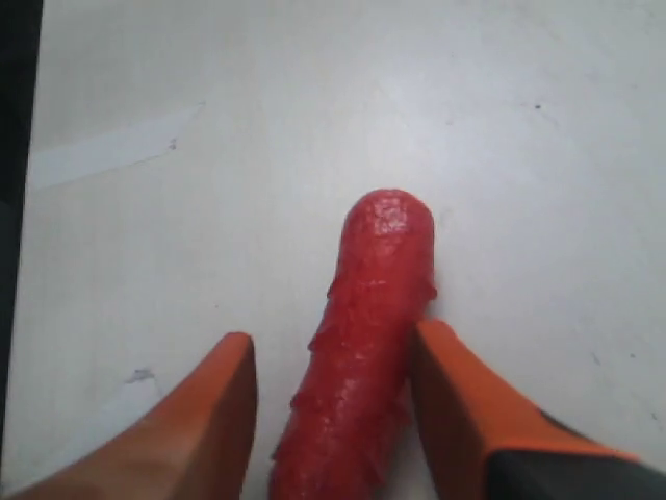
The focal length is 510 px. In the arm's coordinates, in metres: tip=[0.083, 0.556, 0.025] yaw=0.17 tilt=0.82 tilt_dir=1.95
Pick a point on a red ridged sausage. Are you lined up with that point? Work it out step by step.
Red ridged sausage: at (364, 345)
Spot straight below the gripper: (338, 372)
Offset right in the image ≈ 0.006 m
Offset up in the image ≈ 0.006 m
Image right, in the arm's axes = (cos(yaw), sin(yaw)) = (cos(0.17), sin(0.17)) = (0.986, 0.169)
Image up, in the arm's axes = (-sin(yaw), cos(yaw)) = (-0.169, 0.986)
Move = offset right × image right + offset up × image up = 0.006 × (0.986, 0.169) + 0.006 × (-0.169, 0.986) = (0.005, 0.007) m
Goal = tip + move = (0.083, 0.556) + (0.005, 0.007) = (0.088, 0.563) m
Length of the move = √(0.005² + 0.007²) = 0.009 m
Lined up (within 0.02 m)? 0.009 < 0.02, so yes
